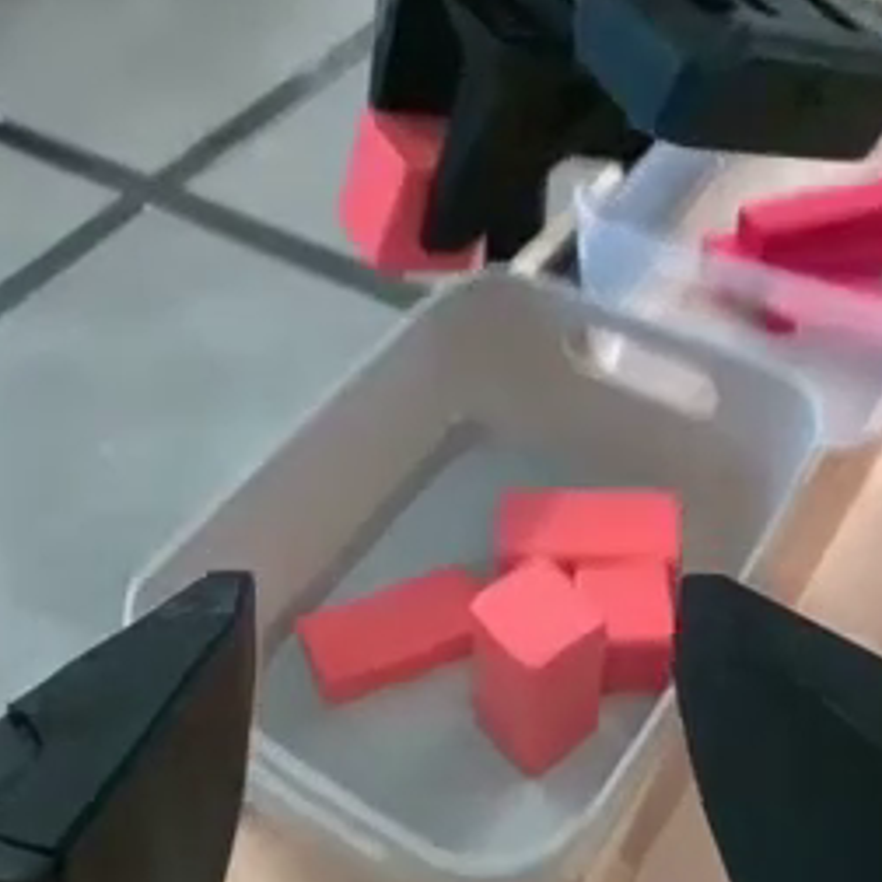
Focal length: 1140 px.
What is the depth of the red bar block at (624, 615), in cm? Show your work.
Actual size: about 4.0 cm
Edges: (624, 565), (624, 691)
Size in the image = 691 - 565 = 126 px
Distance = focal length * actual size / size in the image = 1140 * 4.0 / 126 = 36.2 cm
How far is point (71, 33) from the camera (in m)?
2.596
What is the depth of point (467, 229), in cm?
29.7
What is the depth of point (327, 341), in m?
1.763
